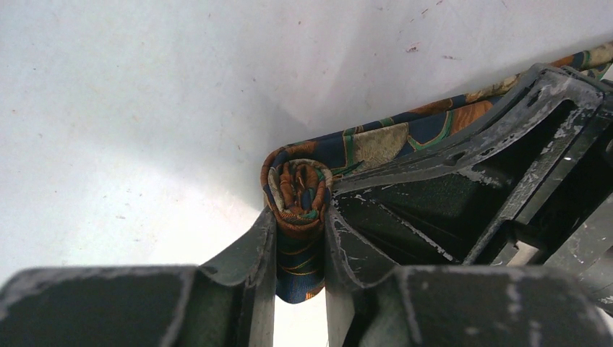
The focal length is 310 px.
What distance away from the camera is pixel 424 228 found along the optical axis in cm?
14.6

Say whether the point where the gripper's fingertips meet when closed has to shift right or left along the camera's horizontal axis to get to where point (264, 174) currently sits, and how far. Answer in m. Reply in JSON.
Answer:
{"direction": "left", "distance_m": 0.020}

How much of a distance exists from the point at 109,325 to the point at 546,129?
126 mm

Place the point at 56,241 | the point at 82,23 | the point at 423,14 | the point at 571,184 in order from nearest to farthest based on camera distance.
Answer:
the point at 571,184, the point at 82,23, the point at 56,241, the point at 423,14

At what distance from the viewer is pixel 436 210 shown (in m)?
0.141

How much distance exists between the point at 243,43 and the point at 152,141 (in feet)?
0.214

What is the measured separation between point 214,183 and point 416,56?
144 millimetres

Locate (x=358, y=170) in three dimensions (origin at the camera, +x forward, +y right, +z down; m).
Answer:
(0.189, 0.030, -0.002)

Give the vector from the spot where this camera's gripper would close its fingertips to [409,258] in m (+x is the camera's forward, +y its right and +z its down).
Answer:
(0.005, 0.053, 0.024)

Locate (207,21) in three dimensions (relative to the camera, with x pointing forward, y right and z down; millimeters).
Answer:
(143, -47, -71)

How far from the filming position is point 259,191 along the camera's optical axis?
0.183 metres

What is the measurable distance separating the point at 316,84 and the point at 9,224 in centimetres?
16.2

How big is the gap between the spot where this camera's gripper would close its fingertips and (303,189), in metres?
0.011

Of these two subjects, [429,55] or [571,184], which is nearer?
[571,184]

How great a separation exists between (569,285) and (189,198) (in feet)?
0.536

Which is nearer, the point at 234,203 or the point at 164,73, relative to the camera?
the point at 164,73

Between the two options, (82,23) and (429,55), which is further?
(429,55)

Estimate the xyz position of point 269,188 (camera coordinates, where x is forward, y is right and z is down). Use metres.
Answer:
(0.149, -0.019, 0.007)

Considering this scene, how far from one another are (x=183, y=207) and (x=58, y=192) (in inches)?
2.17

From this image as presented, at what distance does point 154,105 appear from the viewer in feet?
0.481

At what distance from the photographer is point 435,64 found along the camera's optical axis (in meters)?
0.199

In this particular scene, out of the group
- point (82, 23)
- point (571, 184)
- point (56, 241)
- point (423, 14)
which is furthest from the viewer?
point (423, 14)

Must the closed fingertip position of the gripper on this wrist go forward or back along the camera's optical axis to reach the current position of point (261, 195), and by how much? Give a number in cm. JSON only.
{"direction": "forward", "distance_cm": 3.5}

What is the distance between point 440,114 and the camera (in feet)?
0.661

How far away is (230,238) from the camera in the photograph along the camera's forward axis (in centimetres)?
18.6

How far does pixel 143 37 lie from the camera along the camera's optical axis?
0.446ft

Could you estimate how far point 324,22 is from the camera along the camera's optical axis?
0.164m
